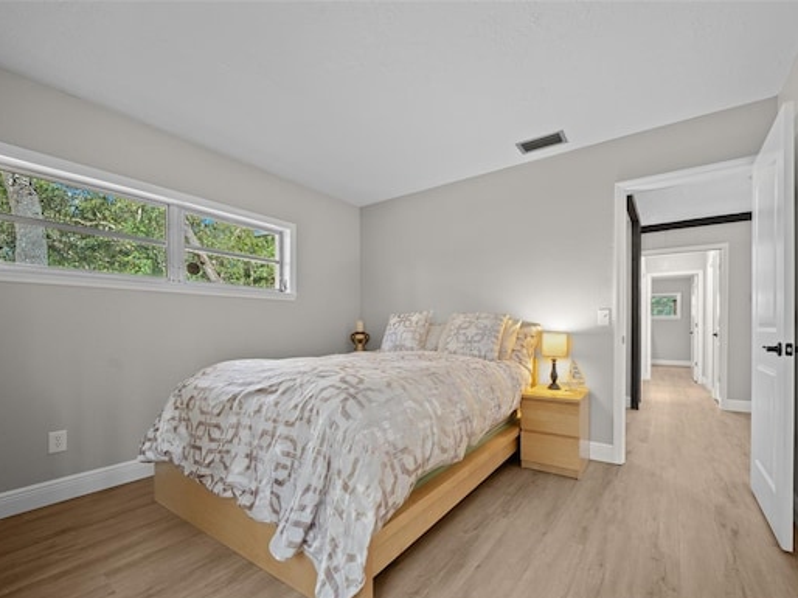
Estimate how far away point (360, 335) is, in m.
4.094
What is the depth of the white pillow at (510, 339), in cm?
299.0
